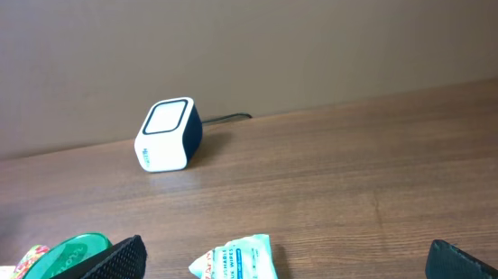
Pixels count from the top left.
* **lateral gap from the fingertips to the green-lidded jar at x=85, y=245:** 169 mm left
* **the green-lidded jar depth along approach from the fingertips:** 113 mm
